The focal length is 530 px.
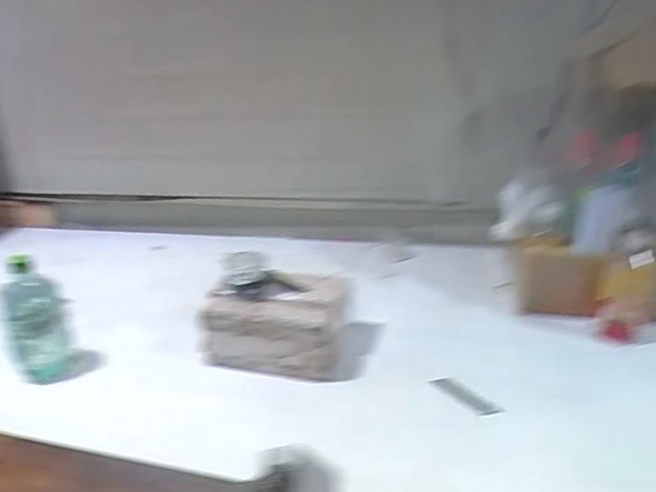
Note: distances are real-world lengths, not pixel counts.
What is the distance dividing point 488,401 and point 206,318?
44.4 cm

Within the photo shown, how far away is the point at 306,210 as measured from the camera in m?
1.337

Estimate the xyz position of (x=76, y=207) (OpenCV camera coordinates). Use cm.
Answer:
(-72.7, -11.0, 149.4)

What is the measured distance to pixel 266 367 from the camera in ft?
2.733

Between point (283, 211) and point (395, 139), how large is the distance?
340 mm

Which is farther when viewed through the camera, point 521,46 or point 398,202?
point 398,202

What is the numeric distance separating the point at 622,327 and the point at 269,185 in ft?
2.836

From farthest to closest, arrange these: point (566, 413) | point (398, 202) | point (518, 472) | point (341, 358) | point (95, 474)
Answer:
point (398, 202)
point (341, 358)
point (566, 413)
point (518, 472)
point (95, 474)

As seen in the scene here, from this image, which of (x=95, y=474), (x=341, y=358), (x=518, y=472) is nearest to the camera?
(x=95, y=474)

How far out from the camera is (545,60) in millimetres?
1042

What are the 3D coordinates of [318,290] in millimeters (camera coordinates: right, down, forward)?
(-16, 73, 866)

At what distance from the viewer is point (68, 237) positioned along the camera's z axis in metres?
1.479

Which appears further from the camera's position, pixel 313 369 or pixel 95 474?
pixel 313 369

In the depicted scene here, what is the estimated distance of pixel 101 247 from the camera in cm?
145.6

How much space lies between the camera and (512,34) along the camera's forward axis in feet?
3.198

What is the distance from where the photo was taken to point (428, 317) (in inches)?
38.30

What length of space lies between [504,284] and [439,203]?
0.286m

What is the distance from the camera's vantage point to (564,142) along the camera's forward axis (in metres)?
1.000

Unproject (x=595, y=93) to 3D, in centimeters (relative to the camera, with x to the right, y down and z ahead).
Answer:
(45.5, -26.0, 93.3)

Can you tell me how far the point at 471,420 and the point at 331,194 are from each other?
694 millimetres

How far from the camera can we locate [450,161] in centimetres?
122.1

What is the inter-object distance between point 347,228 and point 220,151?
38.5 cm

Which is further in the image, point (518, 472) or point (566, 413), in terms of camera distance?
point (566, 413)
